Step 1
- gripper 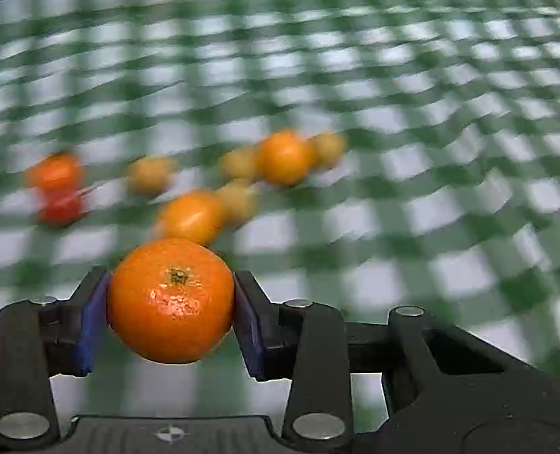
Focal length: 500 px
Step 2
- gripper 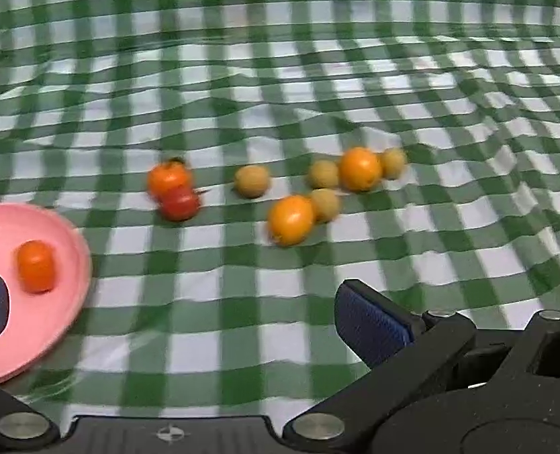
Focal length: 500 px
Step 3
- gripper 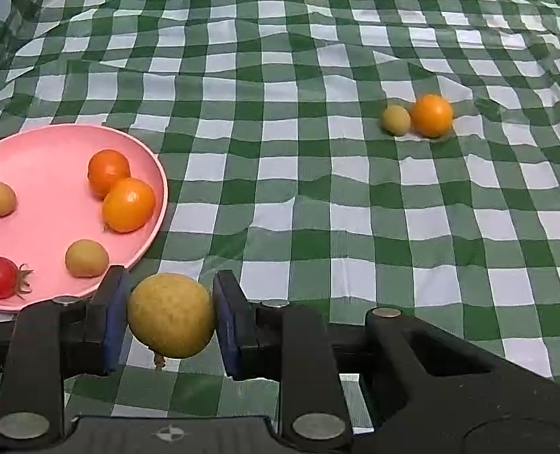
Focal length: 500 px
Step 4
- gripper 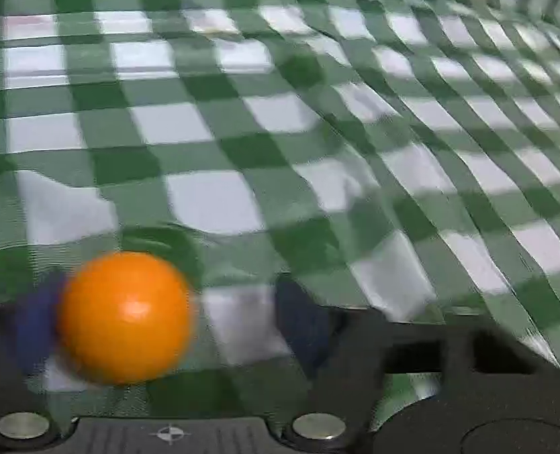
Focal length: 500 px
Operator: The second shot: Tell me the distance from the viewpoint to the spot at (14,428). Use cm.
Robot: Approximately 5.4 centimetres.
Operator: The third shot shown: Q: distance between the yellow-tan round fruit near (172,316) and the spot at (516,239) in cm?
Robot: That's roughly 32.1 centimetres.
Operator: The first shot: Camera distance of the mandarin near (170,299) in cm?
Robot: Looks like 11.8 centimetres.
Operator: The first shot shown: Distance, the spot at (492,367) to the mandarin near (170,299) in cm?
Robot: That's roughly 7.4 centimetres.
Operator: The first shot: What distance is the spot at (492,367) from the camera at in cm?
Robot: It's 8.0 centimetres away.
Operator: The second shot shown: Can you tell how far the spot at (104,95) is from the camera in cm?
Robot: Roughly 57.5 centimetres.
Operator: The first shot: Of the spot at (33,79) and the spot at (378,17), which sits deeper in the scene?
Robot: The spot at (378,17), it's more distant.
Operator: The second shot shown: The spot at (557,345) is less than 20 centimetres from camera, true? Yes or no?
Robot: yes
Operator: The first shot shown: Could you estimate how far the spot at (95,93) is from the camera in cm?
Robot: Roughly 45.0 centimetres from the viewpoint.
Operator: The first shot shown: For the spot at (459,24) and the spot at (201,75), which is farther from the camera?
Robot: The farther one is the spot at (459,24).
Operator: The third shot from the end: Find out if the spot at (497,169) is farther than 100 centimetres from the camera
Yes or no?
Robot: no
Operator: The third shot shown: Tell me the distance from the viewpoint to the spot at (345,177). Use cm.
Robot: Around 40.6 centimetres.
